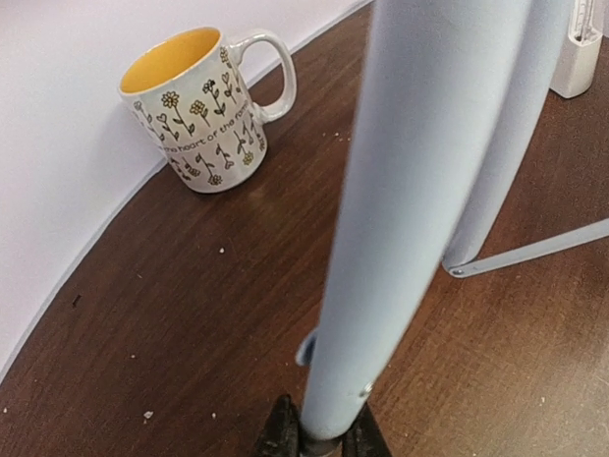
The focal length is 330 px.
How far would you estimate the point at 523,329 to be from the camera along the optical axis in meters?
0.173

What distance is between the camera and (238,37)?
0.219 metres

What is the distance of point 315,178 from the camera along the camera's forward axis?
270 millimetres

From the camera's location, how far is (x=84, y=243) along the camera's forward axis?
0.981 feet

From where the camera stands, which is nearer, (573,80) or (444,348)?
(444,348)

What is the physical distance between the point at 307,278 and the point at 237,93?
5.62 inches

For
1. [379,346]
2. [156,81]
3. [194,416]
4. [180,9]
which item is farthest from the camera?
[180,9]

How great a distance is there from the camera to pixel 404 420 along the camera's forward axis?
0.165 m

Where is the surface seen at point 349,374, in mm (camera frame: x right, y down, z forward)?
(8, 25, 52)

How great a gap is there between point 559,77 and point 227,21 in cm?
37.3

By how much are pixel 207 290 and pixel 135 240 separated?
0.103 m

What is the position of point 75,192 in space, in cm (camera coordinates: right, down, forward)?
(-23.1, -3.8, 27.8)

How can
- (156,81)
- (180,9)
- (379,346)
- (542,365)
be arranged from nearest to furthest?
(379,346) < (542,365) < (156,81) < (180,9)

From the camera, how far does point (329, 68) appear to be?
354mm

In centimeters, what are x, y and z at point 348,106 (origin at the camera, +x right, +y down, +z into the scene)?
(4.2, -12.0, 31.0)

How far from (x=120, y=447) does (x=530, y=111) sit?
0.308m

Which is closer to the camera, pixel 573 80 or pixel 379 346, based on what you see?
pixel 379 346

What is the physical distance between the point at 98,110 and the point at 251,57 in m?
0.198

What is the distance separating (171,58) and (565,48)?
1.232ft

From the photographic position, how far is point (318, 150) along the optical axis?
11.27 inches

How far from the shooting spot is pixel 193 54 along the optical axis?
0.772 feet

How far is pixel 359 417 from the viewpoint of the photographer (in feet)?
0.232

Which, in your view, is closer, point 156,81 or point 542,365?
point 542,365
